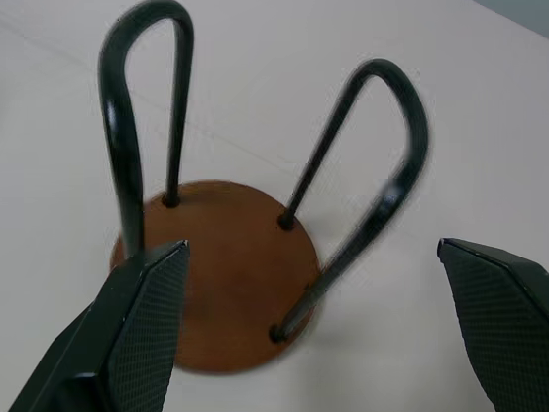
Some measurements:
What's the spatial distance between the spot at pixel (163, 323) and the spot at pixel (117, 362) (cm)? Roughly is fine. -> 2
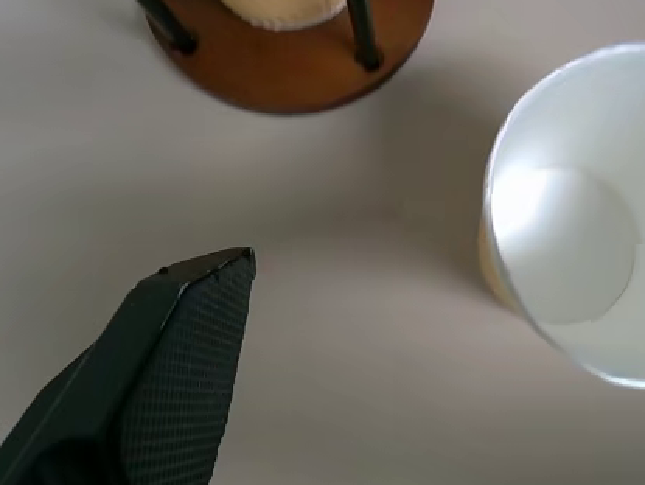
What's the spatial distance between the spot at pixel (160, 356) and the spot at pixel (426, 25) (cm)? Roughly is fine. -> 18
